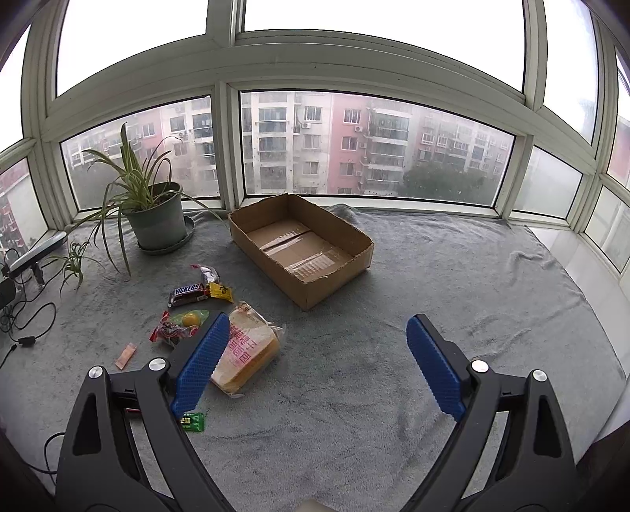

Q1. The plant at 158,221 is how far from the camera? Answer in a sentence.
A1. The plant at 158,221 sits about 41.6 cm away.

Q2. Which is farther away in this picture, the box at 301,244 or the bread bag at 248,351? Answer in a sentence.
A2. The box is the farther one.

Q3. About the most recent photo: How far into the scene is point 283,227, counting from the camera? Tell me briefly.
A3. Roughly 54.9 cm.

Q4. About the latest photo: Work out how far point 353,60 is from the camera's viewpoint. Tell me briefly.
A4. 38.1 cm.

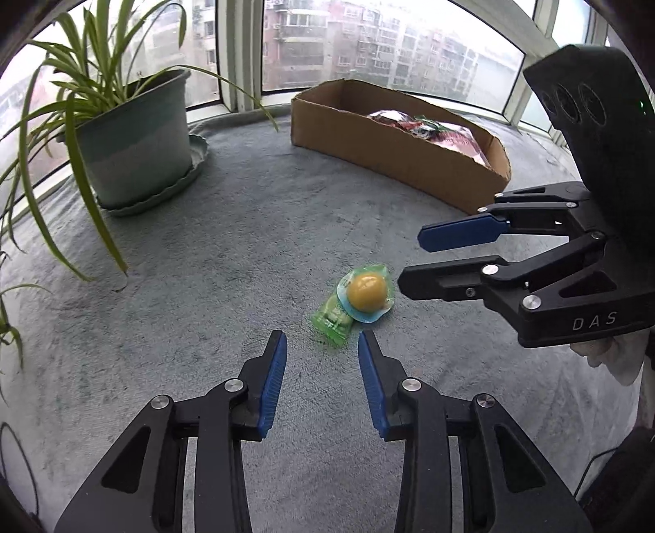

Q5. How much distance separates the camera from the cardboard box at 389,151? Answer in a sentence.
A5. I'd say 23.4 cm.

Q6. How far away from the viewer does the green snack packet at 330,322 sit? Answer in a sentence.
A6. The depth is 15.6 cm.

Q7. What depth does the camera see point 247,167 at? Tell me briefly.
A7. 25.1 cm from the camera.

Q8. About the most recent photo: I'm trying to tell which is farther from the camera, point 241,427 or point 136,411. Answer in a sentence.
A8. Point 136,411 is the farther one.

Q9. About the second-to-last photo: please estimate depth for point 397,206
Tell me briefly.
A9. Looks like 64.7 cm.

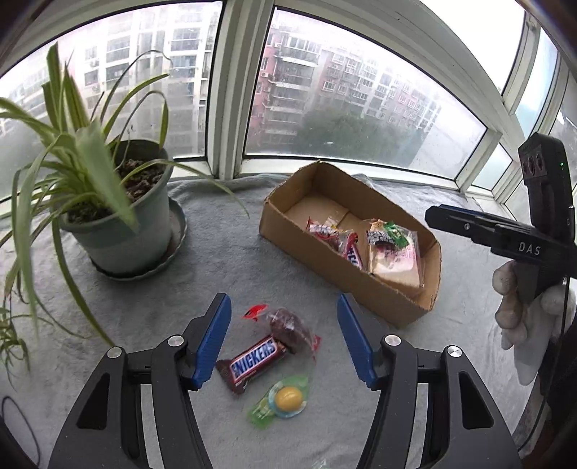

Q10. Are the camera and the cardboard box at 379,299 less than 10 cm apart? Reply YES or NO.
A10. NO

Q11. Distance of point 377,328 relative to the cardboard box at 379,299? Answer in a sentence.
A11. I'd say 18.8 cm.

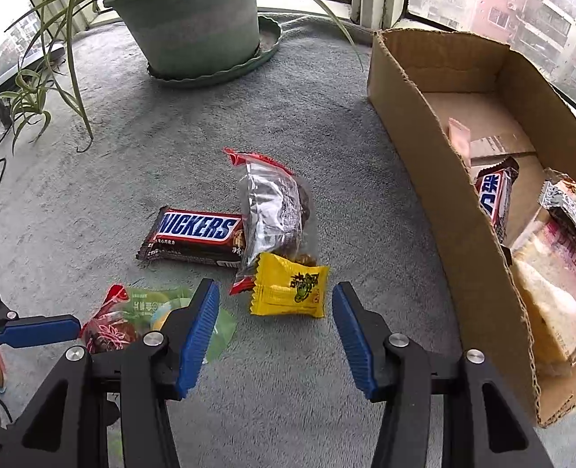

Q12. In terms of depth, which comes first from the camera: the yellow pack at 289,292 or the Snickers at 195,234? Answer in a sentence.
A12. The yellow pack is nearer.

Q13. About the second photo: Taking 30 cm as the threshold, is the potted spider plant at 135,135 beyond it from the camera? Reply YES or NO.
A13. NO

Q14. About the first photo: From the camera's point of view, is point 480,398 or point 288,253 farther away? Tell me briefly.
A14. Looks like point 288,253.

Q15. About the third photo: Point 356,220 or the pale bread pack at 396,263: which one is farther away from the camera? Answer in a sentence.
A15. Point 356,220 lies farther out.

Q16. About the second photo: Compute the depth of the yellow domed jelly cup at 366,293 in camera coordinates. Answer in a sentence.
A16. The yellow domed jelly cup at 366,293 sits about 15.8 cm away.

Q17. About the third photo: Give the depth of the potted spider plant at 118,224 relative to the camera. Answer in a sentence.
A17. I'd estimate 15.3 cm.

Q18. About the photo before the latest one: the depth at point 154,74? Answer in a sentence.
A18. It's roughly 21.6 cm from the lens.

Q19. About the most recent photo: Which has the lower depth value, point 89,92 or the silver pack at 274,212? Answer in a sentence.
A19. That's the silver pack at 274,212.

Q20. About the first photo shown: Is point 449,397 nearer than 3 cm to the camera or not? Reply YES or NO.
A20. NO

